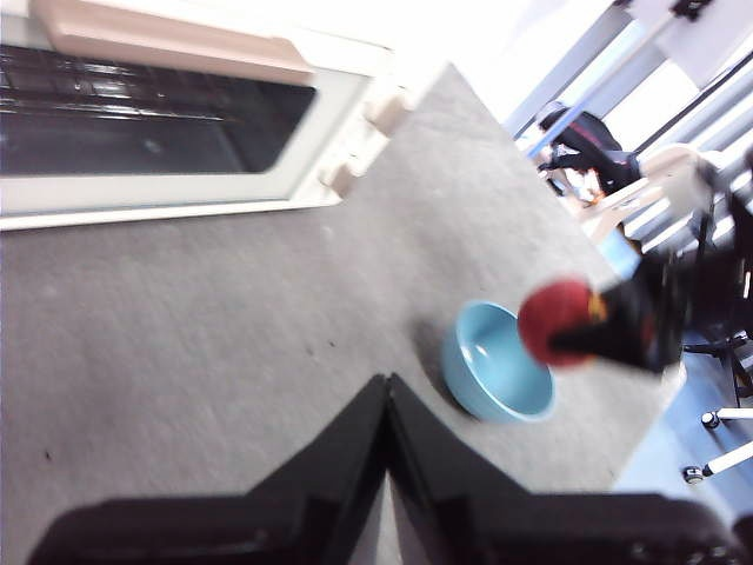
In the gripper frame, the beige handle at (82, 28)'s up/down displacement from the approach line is 9.2 centimetres up.
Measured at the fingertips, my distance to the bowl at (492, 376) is 43.9 centimetres.
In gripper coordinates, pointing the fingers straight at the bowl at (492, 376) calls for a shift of 10.8 centimetres right and 20.8 centimetres down.
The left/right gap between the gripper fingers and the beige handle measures 12.5 centimetres left.
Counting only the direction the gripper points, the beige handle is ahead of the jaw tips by 13.6 centimetres.
